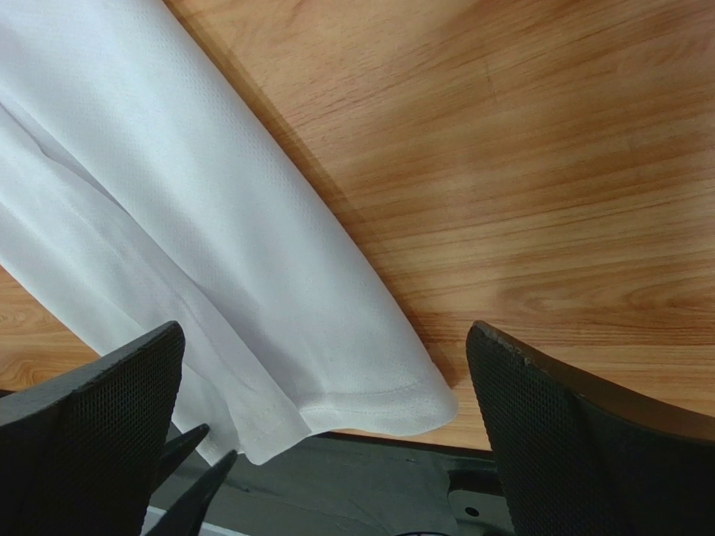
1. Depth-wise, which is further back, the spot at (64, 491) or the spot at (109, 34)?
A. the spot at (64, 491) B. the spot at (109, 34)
B
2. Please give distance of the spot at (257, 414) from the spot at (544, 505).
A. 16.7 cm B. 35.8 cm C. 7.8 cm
A
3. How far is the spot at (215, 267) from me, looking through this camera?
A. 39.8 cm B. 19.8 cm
B
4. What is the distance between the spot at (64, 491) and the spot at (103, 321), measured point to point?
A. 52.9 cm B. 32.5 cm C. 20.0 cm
C
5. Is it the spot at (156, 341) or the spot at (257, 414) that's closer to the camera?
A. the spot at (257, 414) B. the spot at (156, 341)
B
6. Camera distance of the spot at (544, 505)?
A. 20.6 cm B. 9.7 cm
B
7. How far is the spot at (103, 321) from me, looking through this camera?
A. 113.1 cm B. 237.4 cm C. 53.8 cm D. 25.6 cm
D
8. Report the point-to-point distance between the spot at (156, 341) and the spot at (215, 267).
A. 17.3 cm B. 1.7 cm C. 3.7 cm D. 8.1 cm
D
